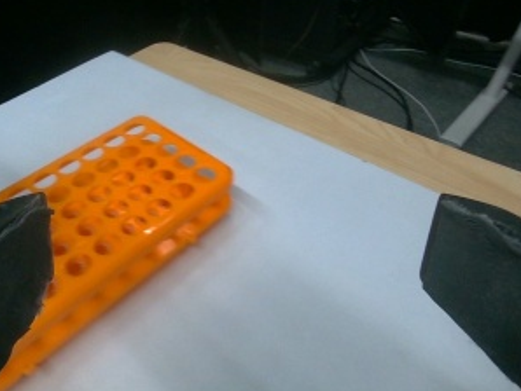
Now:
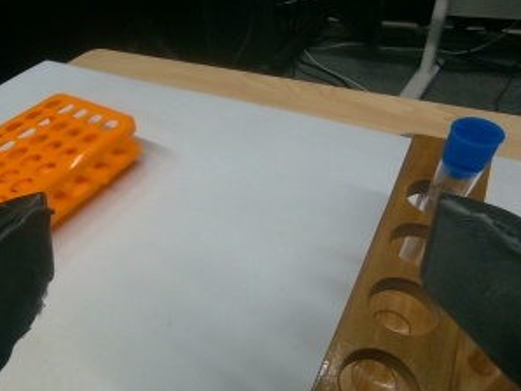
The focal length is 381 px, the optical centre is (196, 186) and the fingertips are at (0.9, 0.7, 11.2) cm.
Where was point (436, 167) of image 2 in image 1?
out of view
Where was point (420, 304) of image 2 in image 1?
out of view
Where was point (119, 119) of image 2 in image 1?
[216, 169]
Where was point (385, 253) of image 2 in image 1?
out of view
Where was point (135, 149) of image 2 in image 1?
[226, 201]
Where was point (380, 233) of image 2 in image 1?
out of view
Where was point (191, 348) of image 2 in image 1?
out of view
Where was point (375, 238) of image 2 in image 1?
out of view
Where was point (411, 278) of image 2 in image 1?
out of view
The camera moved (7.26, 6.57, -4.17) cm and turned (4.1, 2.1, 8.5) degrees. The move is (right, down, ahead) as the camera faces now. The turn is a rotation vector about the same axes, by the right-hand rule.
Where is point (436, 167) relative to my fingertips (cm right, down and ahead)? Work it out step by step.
Match in image 1: out of view, so can't triangulate
Depth ≈ 17.6 cm
Right of the camera = (x − centre x) × depth ÷ focal length = (436 − 196) × 17.6 ÷ 381 = 11.1 cm
Down from the camera = (y − centre y) × depth ÷ focal length = (167 − 186) × 17.6 ÷ 381 = -0.9 cm
From the fingertips = (right, down, depth) − fingertips = (11.1, -0.9, 17.6) − (0.9, 0.7, 11.2) = (10.2, -1.6, 6.4) cm
Between the fingers? no
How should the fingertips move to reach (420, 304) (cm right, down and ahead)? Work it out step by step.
Match in image 1: out of view, so can't triangulate
Depth ≈ 13.8 cm
Right of the camera = (x − centre x) × depth ÷ focal length = (420 − 196) × 13.8 ÷ 381 = 8.1 cm
Down from the camera = (y − centre y) × depth ÷ focal length = (304 − 186) × 13.8 ÷ 381 = 4.3 cm
From the fingertips = (right, down, depth) − fingertips = (8.1, 4.3, 13.8) − (0.9, 0.7, 11.2) = (7.2, 3.6, 2.6) cm
Between the fingers? no
